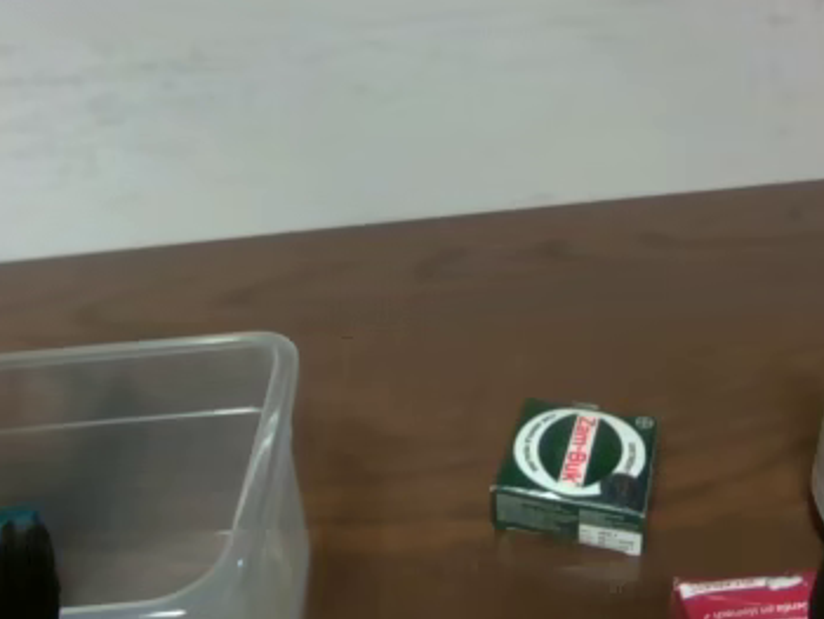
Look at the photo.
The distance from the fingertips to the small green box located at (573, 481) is 0.227 meters.
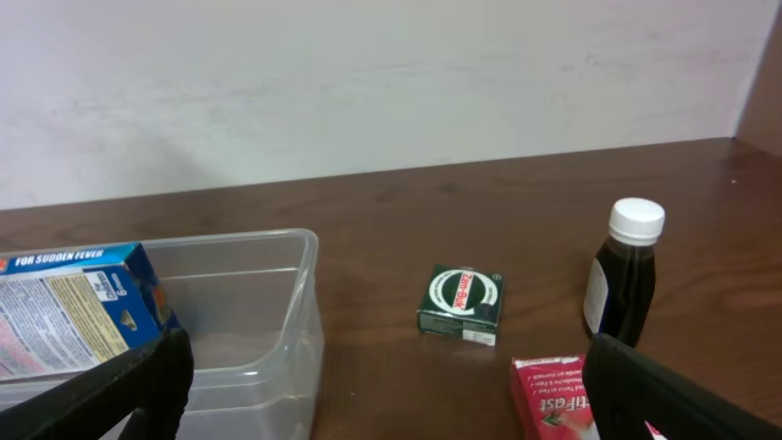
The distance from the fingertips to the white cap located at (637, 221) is 0.221 meters.
